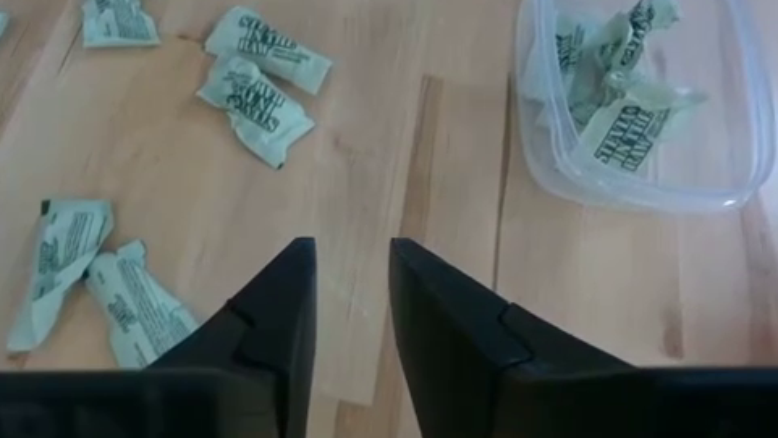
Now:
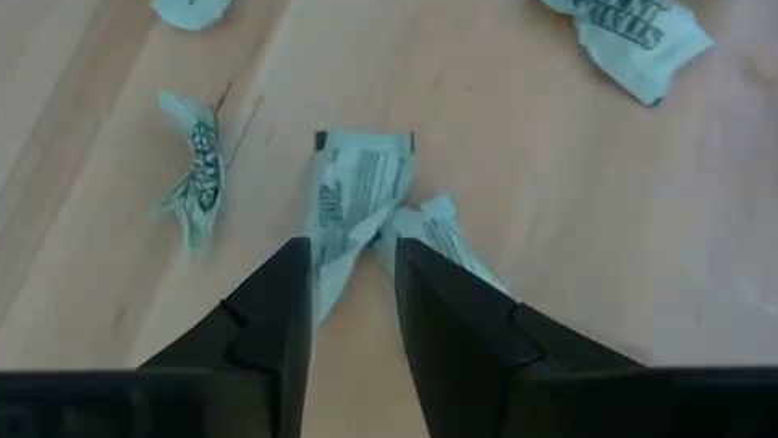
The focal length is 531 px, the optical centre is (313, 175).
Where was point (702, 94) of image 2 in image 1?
[308, 159]
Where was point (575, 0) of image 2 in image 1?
[227, 98]
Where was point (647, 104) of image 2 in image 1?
[275, 168]
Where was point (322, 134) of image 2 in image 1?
[46, 202]
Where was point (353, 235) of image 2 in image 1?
[59, 277]
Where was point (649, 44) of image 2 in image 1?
[271, 128]
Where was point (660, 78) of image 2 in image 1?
[281, 150]
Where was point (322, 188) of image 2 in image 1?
[43, 244]
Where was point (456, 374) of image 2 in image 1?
on the gripper
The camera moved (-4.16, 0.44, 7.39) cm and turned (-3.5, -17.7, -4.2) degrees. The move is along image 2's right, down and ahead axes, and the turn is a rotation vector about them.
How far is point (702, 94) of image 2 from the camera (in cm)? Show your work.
In image 1: (308, 159)
Lens distortion: small
With the camera's turn undone = (308, 159) rotated by (3.5, 17.7, 4.2) degrees = (480, 131)
Parallax in x = 480 − 702 = -222 px
Pixels from centre = 480 − 313 = 167 px
Depth = (focal length × move right − pixels from centre × move ahead) ÷ parallax = (531 × (-4.16) − 167 × 7.39) ÷ (-222) = (-2208.96 − 1234.13) ÷ (-222) = -3443.09 ÷ (-222) = 15.5 cm
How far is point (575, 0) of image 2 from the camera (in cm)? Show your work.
In image 1: (227, 98)
Lens distortion: small
With the camera's turn undone = (227, 98) rotated by (3.5, 17.7, 4.2) degrees = (399, 64)
Parallax in x = 399 − 575 = -176 px
Pixels from centre = 399 − 313 = 86 px
Depth = (focal length × move right − pixels from centre × move ahead) ÷ parallax = (531 × (-4.16) − 86 × 7.39) ÷ (-176) = (-2208.96 − 635.54) ÷ (-176) = -2844.5 ÷ (-176) = 16.2 cm
